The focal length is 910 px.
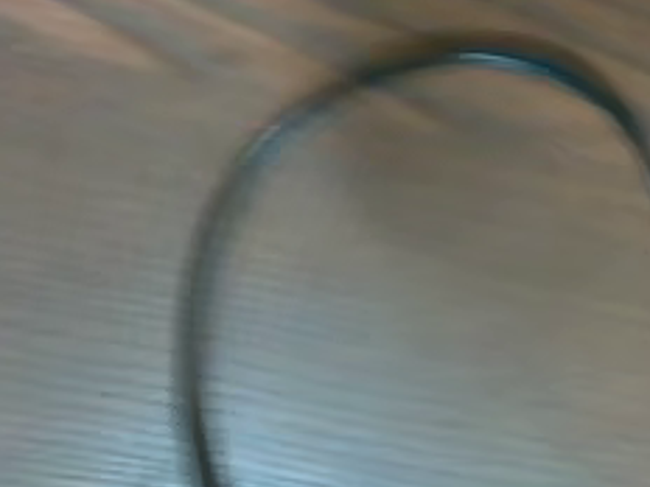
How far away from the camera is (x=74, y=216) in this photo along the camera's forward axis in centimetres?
26.4

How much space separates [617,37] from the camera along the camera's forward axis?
257mm

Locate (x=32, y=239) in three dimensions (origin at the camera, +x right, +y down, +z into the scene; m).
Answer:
(-0.074, 0.000, 0.265)

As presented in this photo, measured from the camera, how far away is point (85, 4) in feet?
0.866

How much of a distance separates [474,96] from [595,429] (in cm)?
10.3

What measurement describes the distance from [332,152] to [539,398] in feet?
0.299

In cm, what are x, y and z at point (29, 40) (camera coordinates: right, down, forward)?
(-7.3, -5.2, 26.5)

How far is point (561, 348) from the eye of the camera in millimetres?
257

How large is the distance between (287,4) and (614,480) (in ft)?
0.538

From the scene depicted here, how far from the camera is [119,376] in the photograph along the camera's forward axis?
263mm

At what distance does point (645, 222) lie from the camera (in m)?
0.256

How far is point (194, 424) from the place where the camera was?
0.861 ft

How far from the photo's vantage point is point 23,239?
265 mm

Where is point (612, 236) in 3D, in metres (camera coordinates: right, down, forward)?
(0.083, -0.003, 0.256)

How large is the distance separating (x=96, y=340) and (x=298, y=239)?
59mm

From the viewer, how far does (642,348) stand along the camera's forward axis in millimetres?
256

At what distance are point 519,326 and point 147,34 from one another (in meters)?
0.127
